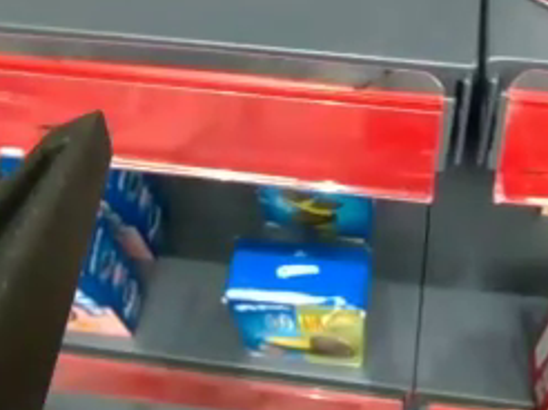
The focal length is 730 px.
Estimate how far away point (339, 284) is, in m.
0.494
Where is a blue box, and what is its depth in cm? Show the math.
Location: (297, 284)
Opposite edges: (223, 299), (366, 306)
Apparent size = sqrt((366 - 223)^2 + (306 - 299)^2) = 143 px
Physical size: about 9.8 cm
Distance = focal length * physical size / apparent size = 730 * 9.8 / 143 = 50.0 cm
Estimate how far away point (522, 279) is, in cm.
62.3
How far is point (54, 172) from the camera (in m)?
0.104
